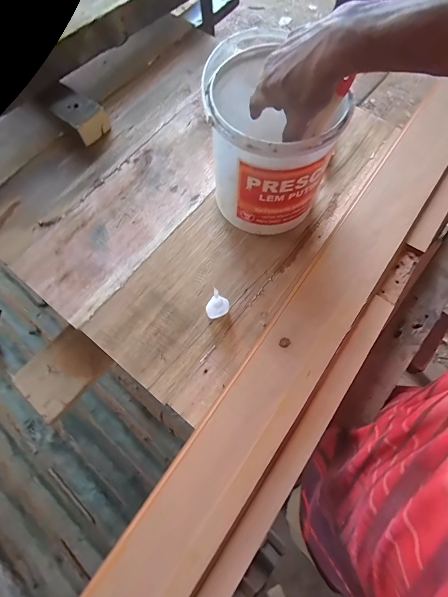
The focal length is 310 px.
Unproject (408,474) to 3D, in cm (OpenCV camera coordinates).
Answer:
(16.3, 15.6, 27.5)

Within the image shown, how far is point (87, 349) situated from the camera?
0.545 metres

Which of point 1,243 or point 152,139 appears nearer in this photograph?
point 1,243

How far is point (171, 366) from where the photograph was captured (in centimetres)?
45.6

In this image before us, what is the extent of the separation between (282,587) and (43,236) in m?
1.337

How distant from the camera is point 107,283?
0.505m

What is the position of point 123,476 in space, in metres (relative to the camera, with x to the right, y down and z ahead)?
(-0.305, 0.541, 0.940)

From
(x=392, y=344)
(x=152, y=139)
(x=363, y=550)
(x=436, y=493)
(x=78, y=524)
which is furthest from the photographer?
(x=78, y=524)

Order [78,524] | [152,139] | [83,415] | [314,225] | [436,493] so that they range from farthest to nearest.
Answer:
1. [83,415]
2. [78,524]
3. [152,139]
4. [314,225]
5. [436,493]

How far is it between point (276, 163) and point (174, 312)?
0.846 feet

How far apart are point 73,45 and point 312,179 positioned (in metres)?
0.544

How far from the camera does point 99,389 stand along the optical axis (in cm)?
103.6

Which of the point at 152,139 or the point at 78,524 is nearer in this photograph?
the point at 152,139

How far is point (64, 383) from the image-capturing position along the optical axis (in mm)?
516

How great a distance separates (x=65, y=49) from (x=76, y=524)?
45.69 inches

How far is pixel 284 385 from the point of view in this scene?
39.6 centimetres

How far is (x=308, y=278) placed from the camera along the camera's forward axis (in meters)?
0.472

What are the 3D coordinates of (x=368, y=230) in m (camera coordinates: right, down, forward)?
(0.224, -0.106, 0.481)

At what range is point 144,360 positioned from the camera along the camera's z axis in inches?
18.06

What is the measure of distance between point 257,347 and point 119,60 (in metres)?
0.711

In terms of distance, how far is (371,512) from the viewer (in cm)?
31.7

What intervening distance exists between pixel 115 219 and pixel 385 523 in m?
0.550

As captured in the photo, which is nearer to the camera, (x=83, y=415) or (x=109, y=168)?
(x=109, y=168)
